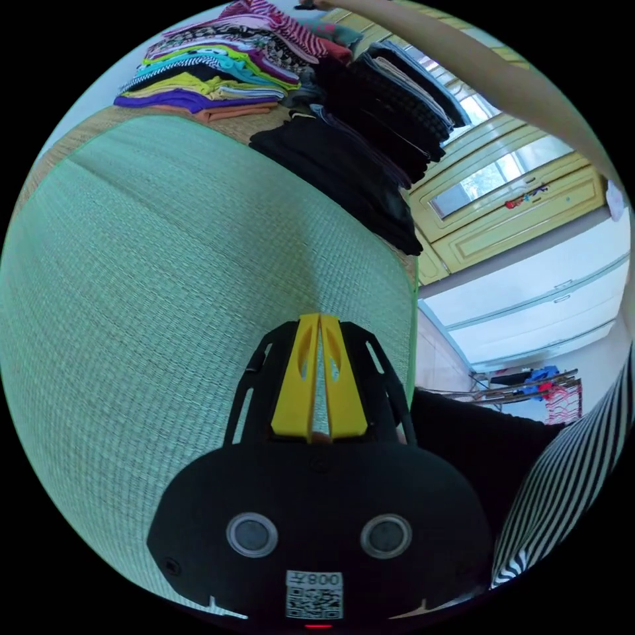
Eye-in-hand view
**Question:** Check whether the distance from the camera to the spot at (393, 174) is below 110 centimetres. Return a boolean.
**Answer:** true

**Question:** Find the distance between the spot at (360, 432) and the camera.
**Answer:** 6.1 centimetres

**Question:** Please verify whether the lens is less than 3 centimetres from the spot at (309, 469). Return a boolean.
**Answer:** false

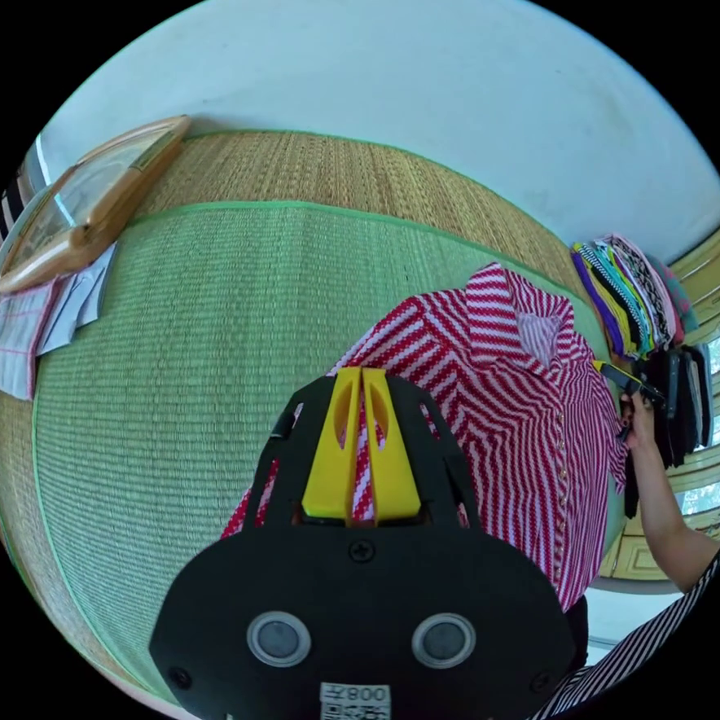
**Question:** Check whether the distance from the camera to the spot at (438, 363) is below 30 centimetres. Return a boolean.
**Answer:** true

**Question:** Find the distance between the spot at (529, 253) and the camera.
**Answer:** 38.6 centimetres

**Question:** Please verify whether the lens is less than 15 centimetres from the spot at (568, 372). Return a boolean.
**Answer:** false

